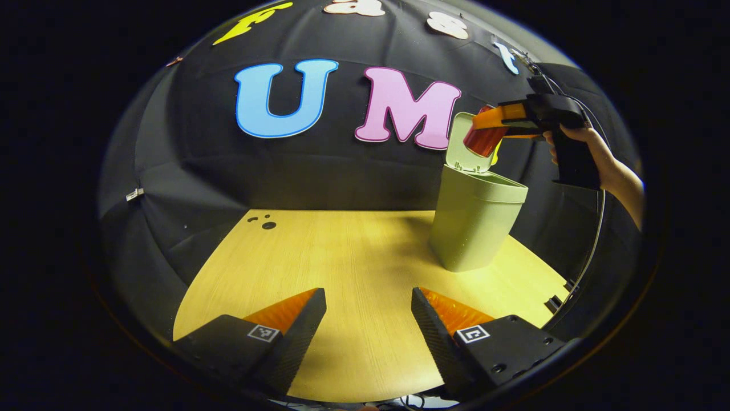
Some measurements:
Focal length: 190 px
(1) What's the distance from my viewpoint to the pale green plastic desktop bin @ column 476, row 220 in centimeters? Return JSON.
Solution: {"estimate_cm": 36.2}
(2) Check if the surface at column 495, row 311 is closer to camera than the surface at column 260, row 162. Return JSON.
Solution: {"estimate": true}
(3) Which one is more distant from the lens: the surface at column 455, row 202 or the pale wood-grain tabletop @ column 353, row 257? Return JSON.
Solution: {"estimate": "pale wood-grain tabletop @ column 353, row 257"}
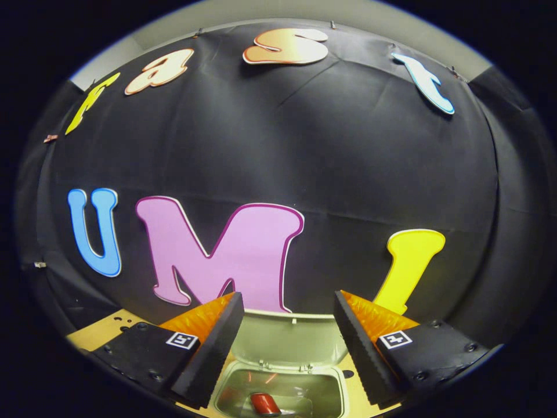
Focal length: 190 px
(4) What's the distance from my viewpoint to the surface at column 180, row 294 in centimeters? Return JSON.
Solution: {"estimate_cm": 34.4}
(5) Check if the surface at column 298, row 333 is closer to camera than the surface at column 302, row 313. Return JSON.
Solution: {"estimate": true}
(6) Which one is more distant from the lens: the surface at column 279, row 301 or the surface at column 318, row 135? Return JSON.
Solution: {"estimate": "surface at column 279, row 301"}
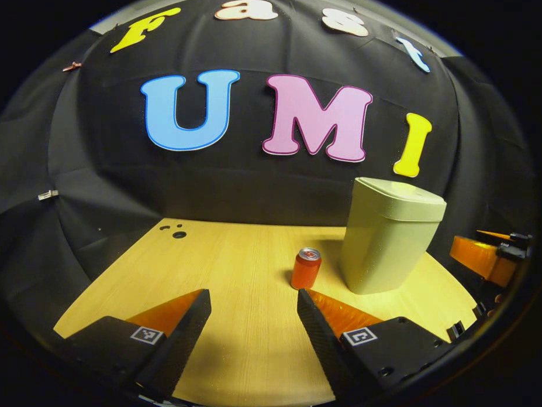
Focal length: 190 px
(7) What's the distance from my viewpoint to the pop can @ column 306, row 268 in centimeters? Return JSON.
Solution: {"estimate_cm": 39.1}
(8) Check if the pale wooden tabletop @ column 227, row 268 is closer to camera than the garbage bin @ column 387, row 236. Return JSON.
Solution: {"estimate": false}
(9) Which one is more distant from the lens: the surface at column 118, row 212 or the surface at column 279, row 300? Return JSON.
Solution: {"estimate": "surface at column 118, row 212"}
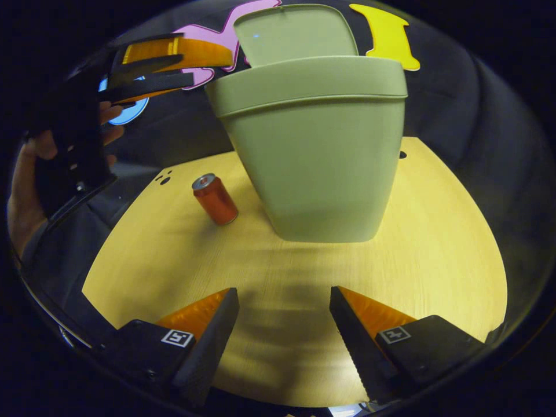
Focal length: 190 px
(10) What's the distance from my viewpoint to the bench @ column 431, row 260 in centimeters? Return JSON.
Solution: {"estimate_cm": 21.0}
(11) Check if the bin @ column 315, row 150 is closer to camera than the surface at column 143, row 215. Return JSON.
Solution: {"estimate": true}
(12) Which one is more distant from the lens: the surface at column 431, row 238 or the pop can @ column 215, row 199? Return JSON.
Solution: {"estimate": "pop can @ column 215, row 199"}
